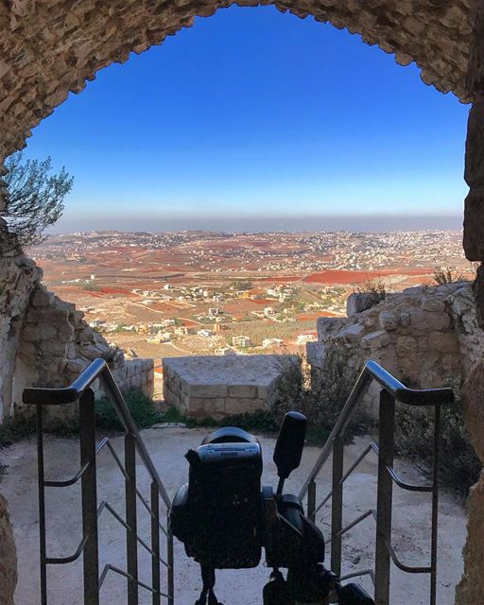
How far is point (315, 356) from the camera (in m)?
7.207
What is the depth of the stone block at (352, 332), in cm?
661.7
